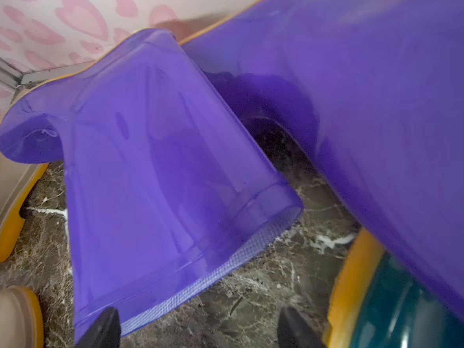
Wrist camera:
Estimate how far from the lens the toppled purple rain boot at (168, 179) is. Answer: 168 mm
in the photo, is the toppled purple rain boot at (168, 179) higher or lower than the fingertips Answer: higher
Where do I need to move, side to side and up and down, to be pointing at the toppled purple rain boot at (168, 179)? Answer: left by 18 mm, up by 9 mm
